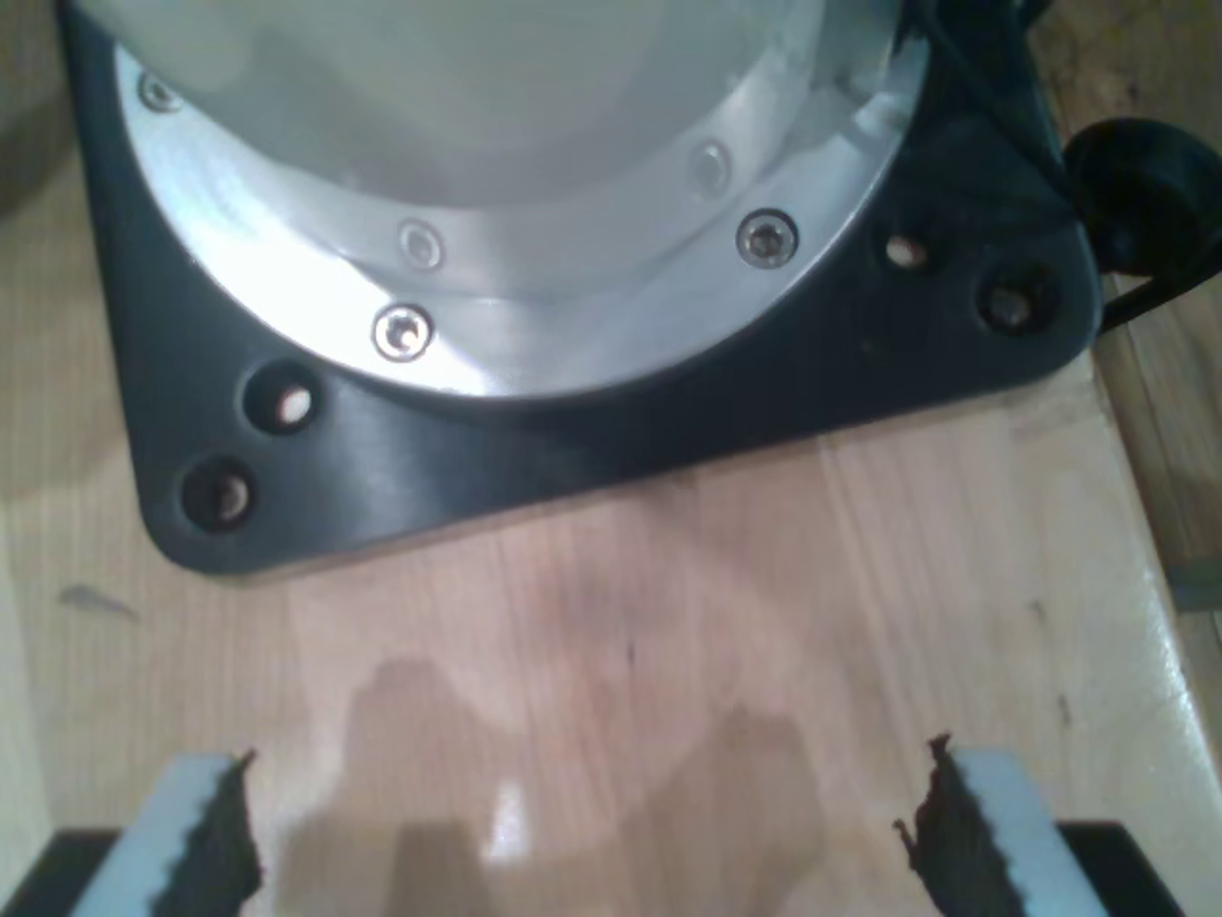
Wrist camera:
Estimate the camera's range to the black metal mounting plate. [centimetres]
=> That's 17.2cm.
